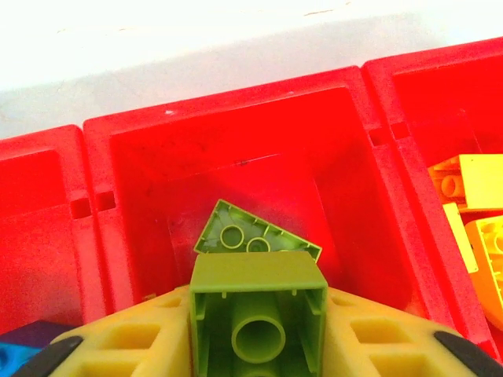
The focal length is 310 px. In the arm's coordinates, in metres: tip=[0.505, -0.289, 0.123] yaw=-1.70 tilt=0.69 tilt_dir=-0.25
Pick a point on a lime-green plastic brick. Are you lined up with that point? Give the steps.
Lime-green plastic brick: at (258, 301)
Going straight down, the gripper lands at: (257, 303)
Offset right in the picture ≈ -0.001 m
Offset up in the picture ≈ 0.002 m
Picture right, in the arm's axes = (cos(yaw), sin(yaw)) = (cos(-1.70), sin(-1.70)) = (-0.129, -0.992)
Picture up, in the arm's axes = (-sin(yaw), cos(yaw)) = (0.992, -0.129)
Move = offset right × picture right + offset up × picture up = -0.001 × (-0.129, -0.992) + 0.002 × (0.992, -0.129) = (0.002, 0.001) m
Target = tip + move = (0.505, -0.289) + (0.002, 0.001) = (0.507, -0.288) m
Distance to move = √(0.002² + 0.001²) = 0.002 m
Lined up (within 0.02 m)? 0.002 < 0.02, so yes
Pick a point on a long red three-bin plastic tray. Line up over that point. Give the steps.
Long red three-bin plastic tray: at (236, 126)
Going straight down, the gripper lands at: (257, 303)
Offset right in the picture ≈ -0.006 m
Offset up in the picture ≈ 0.074 m
Picture right, in the arm's axes = (cos(yaw), sin(yaw)) = (cos(-1.70), sin(-1.70)) = (-0.129, -0.992)
Picture up, in the arm's axes = (-sin(yaw), cos(yaw)) = (0.992, -0.129)
Move = offset right × picture right + offset up × picture up = -0.006 × (-0.129, -0.992) + 0.074 × (0.992, -0.129) = (0.074, -0.004) m
Target = tip + move = (0.505, -0.289) + (0.074, -0.004) = (0.579, -0.293) m
Distance to move = √(0.074² + (-0.004)²) = 0.074 m
Already lined up (within 0.02 m)? 0.074 ≥ 0.02, so no
